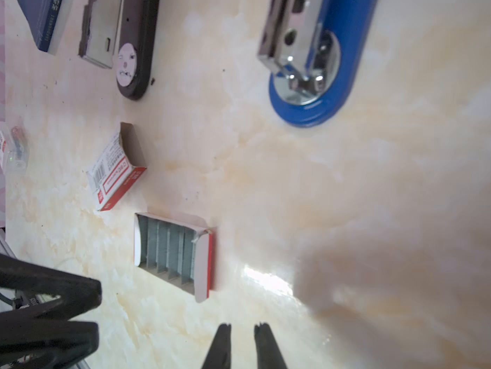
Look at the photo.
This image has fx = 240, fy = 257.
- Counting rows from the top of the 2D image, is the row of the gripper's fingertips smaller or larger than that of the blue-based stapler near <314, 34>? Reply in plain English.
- The row number is larger for the gripper's fingertips.
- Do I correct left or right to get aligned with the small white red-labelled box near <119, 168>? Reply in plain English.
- The side of the gripper that the small white red-labelled box near <119, 168> is on is the left.
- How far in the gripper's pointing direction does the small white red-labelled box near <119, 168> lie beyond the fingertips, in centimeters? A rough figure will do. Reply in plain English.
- The fingertips would draw even with the small white red-labelled box near <119, 168> after a forward move of 12 cm.
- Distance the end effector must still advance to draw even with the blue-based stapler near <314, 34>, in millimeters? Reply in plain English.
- The forward offset of the blue-based stapler near <314, 34> from the gripper's fingertips along the gripper's axis is 38 mm.
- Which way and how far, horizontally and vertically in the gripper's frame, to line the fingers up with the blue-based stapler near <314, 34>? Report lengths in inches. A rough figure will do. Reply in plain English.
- The sideways and vertical offset from the gripper's axis to the blue-based stapler near <314, 34> is 1 in to the right and 4 in up.
